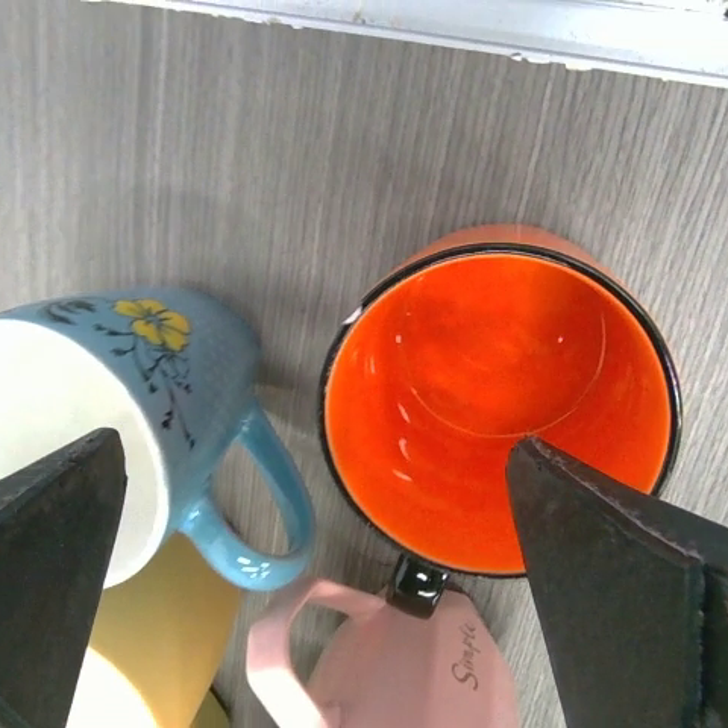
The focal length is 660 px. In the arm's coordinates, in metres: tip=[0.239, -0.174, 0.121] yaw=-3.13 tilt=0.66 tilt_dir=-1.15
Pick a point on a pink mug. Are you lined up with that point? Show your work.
Pink mug: at (408, 671)
Spot straight below the gripper: (351, 406)
Error right in the picture ≈ 0.016 m
Error up in the picture ≈ -0.096 m
Picture right, in the arm's axes = (cos(yaw), sin(yaw)) = (cos(-3.13), sin(-3.13)) = (-1.000, -0.012)
Picture up, in the arm's axes = (-sin(yaw), cos(yaw)) = (0.012, -1.000)
Move = error right * picture right + error up * picture up = 0.016 * (-1.000, -0.012) + (-0.096) * (0.012, -1.000) = (-0.017, 0.096) m
Goal = tip + move = (0.239, -0.174) + (-0.017, 0.096) = (0.222, -0.078) m
Length of the move = sqrt((-0.017)^2 + 0.096^2) = 0.097 m
Lined up (within 0.02 m)? 0.097 >= 0.02, so no
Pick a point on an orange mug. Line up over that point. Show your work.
Orange mug: at (498, 348)
Spot straight below the gripper: (351, 406)
Error right in the picture ≈ 0.035 m
Error up in the picture ≈ 0.002 m
Picture right, in the arm's axes = (cos(yaw), sin(yaw)) = (cos(-3.13), sin(-3.13)) = (-1.000, -0.012)
Picture up, in the arm's axes = (-sin(yaw), cos(yaw)) = (0.012, -1.000)
Move = error right * picture right + error up * picture up = 0.035 * (-1.000, -0.012) + 0.002 * (0.012, -1.000) = (-0.035, -0.002) m
Goal = tip + move = (0.239, -0.174) + (-0.035, -0.002) = (0.204, -0.176) m
Length of the move = sqrt((-0.035)^2 + (-0.002)^2) = 0.035 m
Lined up before moving (within 0.02 m)? 0.035 >= 0.02, so no
